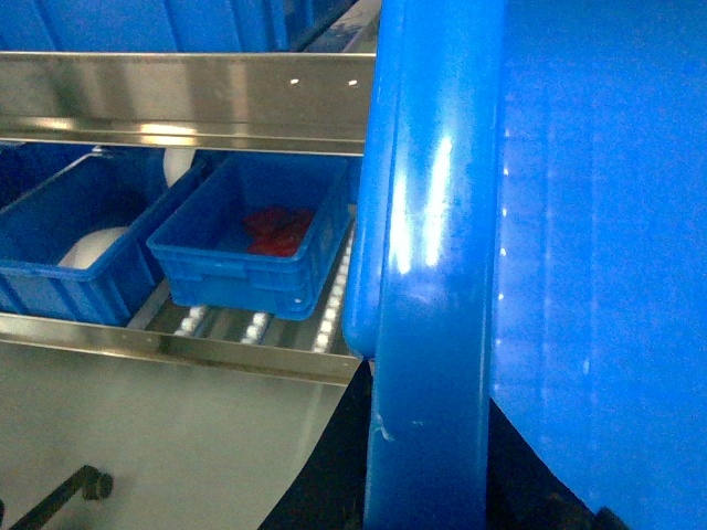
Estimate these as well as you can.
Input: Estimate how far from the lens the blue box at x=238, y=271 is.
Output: 86.1 centimeters.
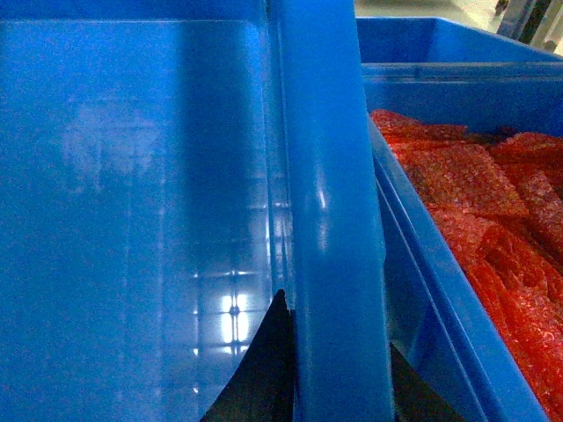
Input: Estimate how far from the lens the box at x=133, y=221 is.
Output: 22.6 centimeters.
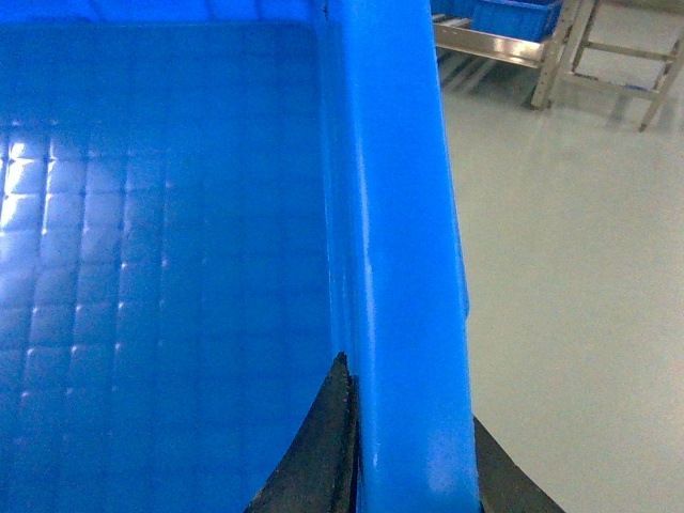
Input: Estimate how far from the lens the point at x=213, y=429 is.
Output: 20.4 centimeters.
